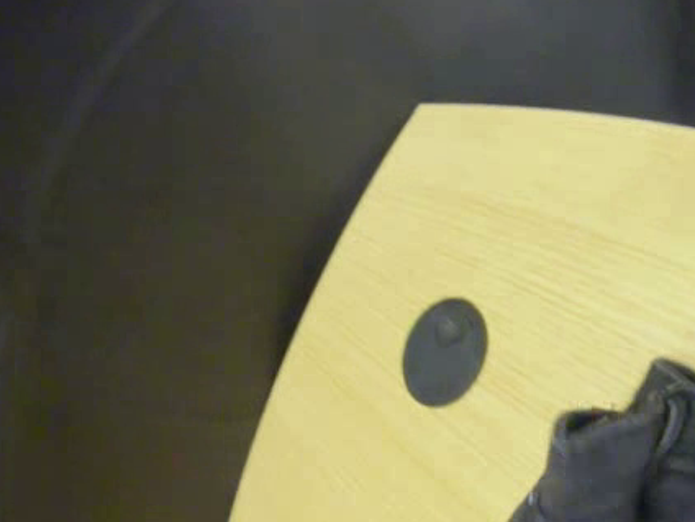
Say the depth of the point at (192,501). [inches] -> 15.6 in
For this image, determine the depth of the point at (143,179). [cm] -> 30.8 cm
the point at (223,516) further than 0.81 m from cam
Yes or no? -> No
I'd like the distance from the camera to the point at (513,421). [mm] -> 202 mm
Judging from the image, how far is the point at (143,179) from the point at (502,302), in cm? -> 23.0 cm
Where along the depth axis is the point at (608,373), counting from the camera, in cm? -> 17.4 cm
